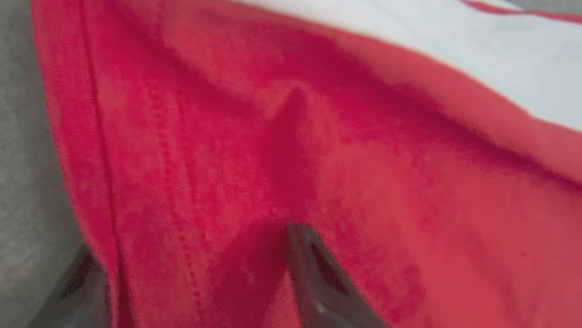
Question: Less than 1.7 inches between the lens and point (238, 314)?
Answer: nope

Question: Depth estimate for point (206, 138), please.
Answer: 101 millimeters

